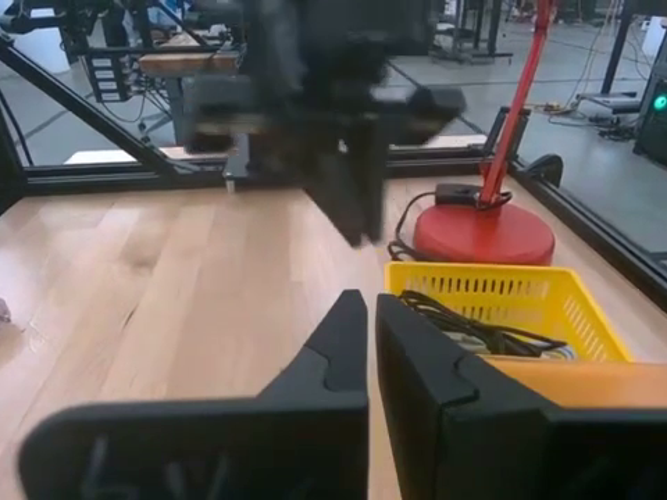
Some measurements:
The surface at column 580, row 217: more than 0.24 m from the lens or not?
yes
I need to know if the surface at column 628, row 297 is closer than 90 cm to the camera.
yes
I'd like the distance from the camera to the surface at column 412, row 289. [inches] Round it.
15 in
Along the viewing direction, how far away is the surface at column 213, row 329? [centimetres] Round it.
39 cm
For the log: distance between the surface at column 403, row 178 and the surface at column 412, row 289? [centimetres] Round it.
33 cm
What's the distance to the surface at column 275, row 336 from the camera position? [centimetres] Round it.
38 cm
